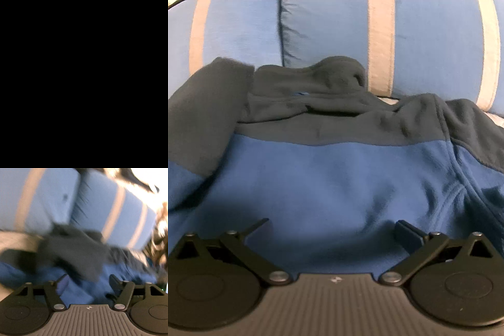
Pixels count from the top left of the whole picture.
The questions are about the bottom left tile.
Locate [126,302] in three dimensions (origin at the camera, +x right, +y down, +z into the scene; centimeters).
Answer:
(3.0, 3.6, 6.1)

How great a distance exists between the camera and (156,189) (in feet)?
1.781

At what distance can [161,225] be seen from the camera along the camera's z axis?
0.628 meters

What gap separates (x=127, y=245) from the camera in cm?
60.4

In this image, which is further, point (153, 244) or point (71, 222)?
point (153, 244)

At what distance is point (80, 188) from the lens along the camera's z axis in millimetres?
368

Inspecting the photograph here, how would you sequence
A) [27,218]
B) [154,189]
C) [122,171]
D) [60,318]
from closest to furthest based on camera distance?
[60,318] < [27,218] < [122,171] < [154,189]

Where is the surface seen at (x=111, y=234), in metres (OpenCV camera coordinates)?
(0.144, -0.091, 0.520)

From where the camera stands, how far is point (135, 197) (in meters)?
0.474

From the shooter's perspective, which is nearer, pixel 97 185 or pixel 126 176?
pixel 97 185

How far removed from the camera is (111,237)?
1.747 feet

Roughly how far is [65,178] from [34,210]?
172 millimetres

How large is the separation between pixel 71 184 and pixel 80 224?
0.601 feet

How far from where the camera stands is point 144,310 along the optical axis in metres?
0.050

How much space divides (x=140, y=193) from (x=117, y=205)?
0.321m

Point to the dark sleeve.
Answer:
[76,255]

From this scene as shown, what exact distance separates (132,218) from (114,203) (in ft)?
0.513

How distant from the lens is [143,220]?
552 millimetres
